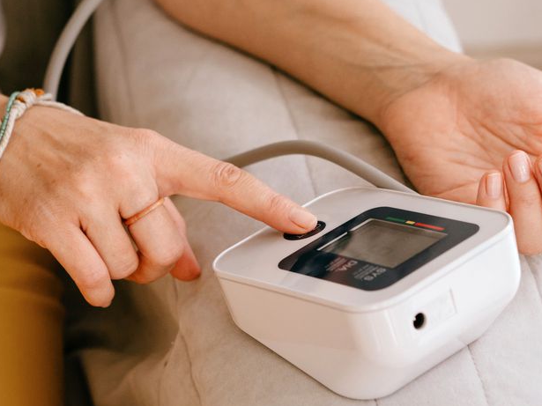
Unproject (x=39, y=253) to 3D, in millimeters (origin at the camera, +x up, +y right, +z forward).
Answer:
(-44, -203, 823)

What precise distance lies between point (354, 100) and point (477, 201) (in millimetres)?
143

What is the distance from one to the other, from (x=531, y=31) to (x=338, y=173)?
1.18 m

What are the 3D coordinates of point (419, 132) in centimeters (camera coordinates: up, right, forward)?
(5, 10, 66)

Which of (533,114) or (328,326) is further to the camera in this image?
(533,114)

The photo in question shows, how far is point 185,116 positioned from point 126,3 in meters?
0.22

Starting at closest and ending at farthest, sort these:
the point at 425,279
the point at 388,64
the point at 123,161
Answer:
1. the point at 425,279
2. the point at 123,161
3. the point at 388,64

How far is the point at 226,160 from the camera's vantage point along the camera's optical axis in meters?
0.65

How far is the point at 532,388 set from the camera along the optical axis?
1.74 feet

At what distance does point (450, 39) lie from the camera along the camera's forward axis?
32.3 inches

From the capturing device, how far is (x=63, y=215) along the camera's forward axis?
59cm

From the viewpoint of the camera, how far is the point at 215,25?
802 mm

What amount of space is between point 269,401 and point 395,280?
0.10m

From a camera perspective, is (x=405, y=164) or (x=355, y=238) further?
(x=405, y=164)

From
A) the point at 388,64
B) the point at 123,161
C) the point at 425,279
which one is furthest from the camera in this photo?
the point at 388,64

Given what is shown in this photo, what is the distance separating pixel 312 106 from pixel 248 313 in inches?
9.0

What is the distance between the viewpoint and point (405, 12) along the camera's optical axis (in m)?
0.82

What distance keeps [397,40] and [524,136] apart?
0.43 feet

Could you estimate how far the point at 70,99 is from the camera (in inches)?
41.3

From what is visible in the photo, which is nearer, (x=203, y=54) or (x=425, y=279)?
(x=425, y=279)

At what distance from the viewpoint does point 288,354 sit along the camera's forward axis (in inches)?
21.3

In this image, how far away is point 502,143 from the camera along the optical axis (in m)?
0.65

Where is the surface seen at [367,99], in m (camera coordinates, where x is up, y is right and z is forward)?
(0.07, 0.07, 0.70)
